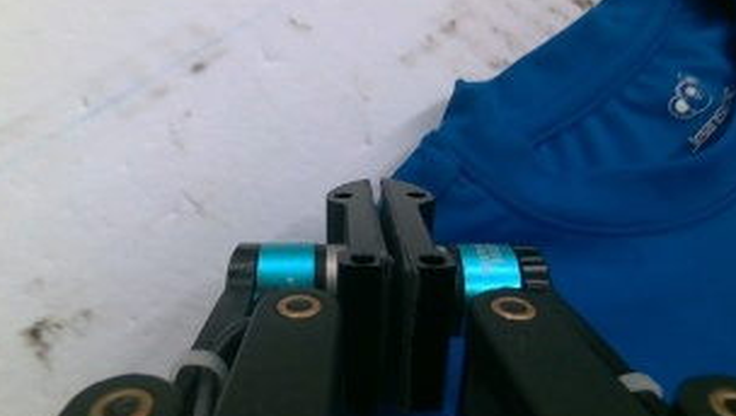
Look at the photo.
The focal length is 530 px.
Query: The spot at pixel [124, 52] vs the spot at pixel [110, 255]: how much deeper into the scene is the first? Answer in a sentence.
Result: The spot at pixel [124, 52] sits 2.7cm further back.
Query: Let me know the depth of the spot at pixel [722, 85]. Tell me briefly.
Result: Approximately 16.4cm.
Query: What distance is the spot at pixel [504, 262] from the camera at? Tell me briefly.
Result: 8.8cm from the camera.
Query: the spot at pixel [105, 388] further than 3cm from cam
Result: yes
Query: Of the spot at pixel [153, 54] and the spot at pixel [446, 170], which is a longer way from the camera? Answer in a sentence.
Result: The spot at pixel [153, 54] is further.
